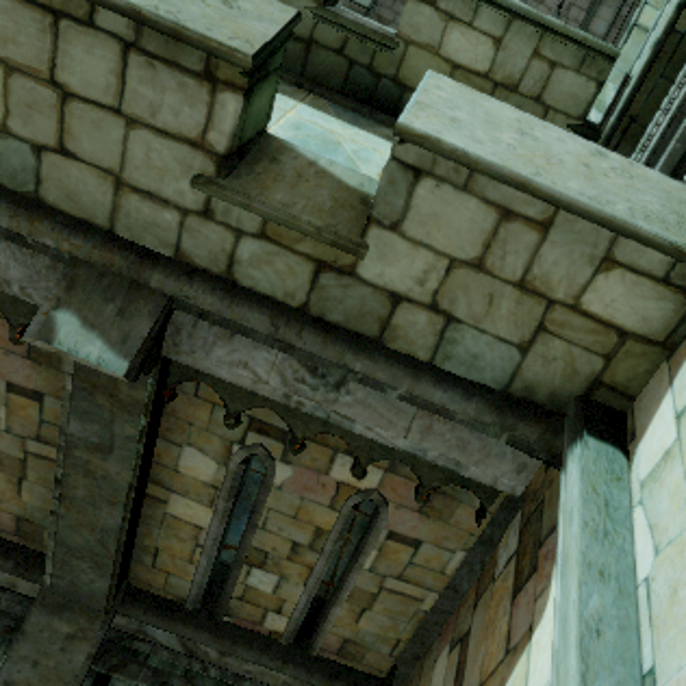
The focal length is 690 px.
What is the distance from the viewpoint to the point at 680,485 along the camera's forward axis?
10.5ft

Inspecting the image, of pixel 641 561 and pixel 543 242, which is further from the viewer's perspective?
pixel 543 242

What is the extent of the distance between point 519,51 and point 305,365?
3781mm

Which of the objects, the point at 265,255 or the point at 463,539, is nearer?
the point at 265,255

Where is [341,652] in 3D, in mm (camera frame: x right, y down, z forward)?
(73, 2942, 7240)

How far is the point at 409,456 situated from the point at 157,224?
2.39 m

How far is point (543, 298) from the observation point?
3886mm

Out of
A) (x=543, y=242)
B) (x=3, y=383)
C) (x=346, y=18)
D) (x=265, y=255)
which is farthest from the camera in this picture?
(x=346, y=18)

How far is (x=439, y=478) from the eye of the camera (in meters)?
5.31

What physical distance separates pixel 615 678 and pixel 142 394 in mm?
3617

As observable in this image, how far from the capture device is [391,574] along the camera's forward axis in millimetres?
6263

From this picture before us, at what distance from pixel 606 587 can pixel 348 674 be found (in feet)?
15.3

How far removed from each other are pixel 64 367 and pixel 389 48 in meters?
4.02

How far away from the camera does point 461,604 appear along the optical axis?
6.49m

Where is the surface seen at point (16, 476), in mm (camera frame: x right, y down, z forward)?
(-2714, 1091, 6851)

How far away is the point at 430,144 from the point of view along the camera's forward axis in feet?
11.4

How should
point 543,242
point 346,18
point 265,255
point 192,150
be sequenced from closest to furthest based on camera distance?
1. point 543,242
2. point 192,150
3. point 265,255
4. point 346,18

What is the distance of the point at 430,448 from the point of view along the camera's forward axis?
191 inches

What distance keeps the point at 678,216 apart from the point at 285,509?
3976 millimetres

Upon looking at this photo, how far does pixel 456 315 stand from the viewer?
4.13 metres

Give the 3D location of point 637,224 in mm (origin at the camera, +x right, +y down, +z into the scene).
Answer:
(1550, -618, 3401)

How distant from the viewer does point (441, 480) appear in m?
5.31
